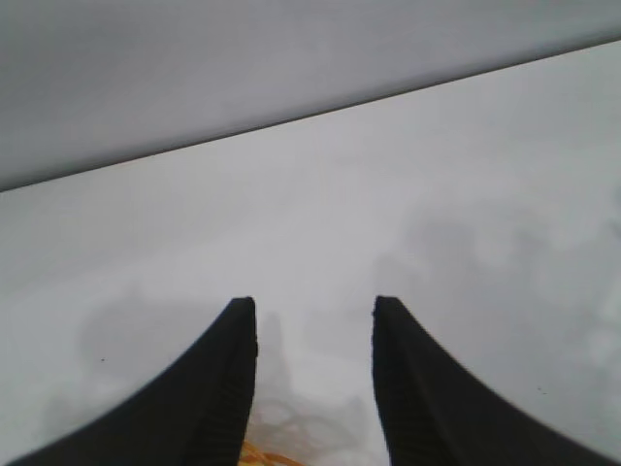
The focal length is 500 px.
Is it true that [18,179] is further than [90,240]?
Yes

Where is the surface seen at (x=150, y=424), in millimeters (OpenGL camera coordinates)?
(-23, -28, -70)

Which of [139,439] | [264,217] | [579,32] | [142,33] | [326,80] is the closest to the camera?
[139,439]

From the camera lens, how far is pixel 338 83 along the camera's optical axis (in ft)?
1.321

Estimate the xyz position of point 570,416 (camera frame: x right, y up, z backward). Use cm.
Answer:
(15.2, -11.8, -30.4)

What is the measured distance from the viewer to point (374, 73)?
40.8cm

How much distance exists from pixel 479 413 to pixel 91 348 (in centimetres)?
27.1

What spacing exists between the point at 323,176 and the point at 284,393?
0.480 feet

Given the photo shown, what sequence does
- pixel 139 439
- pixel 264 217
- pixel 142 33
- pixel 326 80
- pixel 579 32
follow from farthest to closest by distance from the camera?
pixel 579 32
pixel 326 80
pixel 264 217
pixel 142 33
pixel 139 439

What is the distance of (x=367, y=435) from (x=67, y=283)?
7.84 inches

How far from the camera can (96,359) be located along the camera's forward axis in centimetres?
29.0

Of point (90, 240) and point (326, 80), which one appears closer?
point (90, 240)

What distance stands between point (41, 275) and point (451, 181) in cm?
27.6

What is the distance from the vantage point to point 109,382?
0.940ft

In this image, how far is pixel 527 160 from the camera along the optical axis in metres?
0.378

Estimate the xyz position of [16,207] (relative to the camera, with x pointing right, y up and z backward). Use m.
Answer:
(-0.188, 0.008, -0.317)

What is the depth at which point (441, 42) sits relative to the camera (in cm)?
40.1

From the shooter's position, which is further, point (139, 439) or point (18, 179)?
point (18, 179)

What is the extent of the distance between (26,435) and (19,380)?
3.0 centimetres

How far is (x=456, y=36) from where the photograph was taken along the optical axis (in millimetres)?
401

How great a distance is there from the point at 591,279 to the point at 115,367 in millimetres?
307

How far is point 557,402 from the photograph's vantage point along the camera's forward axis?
30.6 centimetres

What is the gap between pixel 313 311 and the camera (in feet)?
1.025
